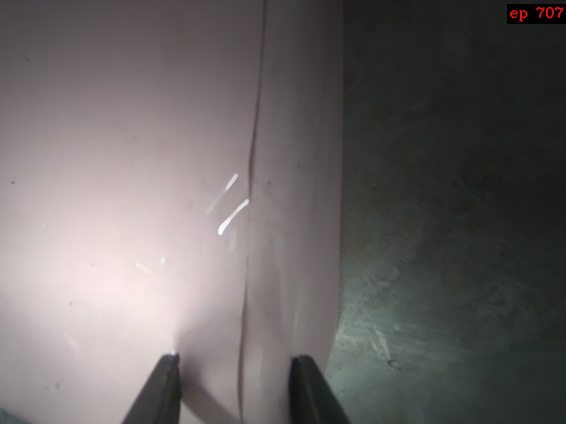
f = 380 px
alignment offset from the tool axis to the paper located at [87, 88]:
1 inch left; 2 inches up
